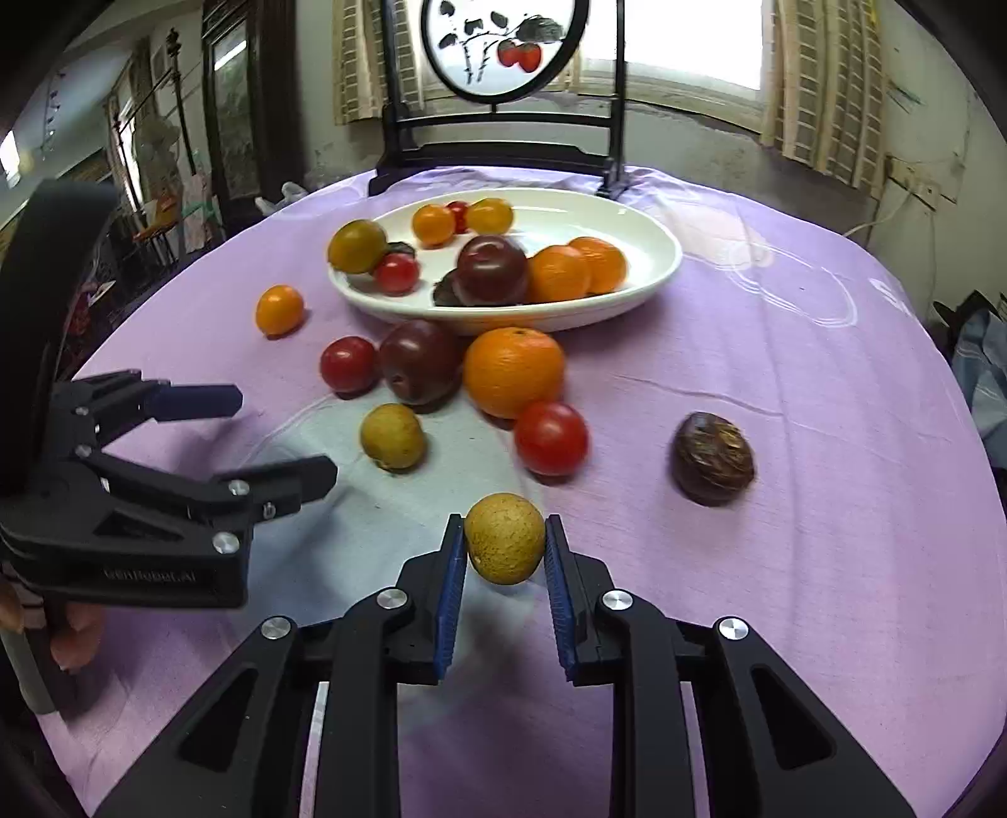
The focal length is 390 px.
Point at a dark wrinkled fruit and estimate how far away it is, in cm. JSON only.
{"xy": [711, 455], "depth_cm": 14.0}
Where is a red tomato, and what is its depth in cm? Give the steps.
Location: (551, 433)
Opposite edges: (551, 402), (551, 476)
Apparent span = 476 - 402 = 74 px
Physical span ≈ 2.9 cm
Depth = focal length · physical span / apparent span = 390 · 2.9 / 74 = 15.3 cm
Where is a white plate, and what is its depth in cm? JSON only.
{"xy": [547, 217], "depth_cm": 32.5}
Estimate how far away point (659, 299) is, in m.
0.250
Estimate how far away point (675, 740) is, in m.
0.039
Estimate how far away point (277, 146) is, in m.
1.032
